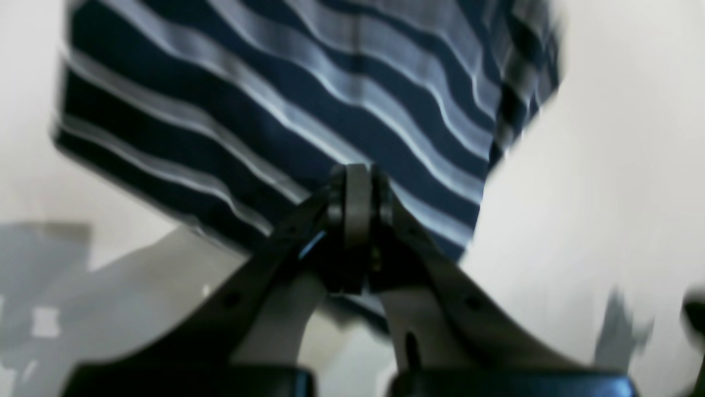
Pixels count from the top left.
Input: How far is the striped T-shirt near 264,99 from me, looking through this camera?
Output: Looks like 0.189 meters.
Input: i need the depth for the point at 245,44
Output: Around 0.184 meters.
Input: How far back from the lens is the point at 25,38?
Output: The point at 25,38 sits about 0.162 meters away.
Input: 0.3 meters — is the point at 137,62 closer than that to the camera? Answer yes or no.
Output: Yes
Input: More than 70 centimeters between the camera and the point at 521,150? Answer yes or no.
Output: No
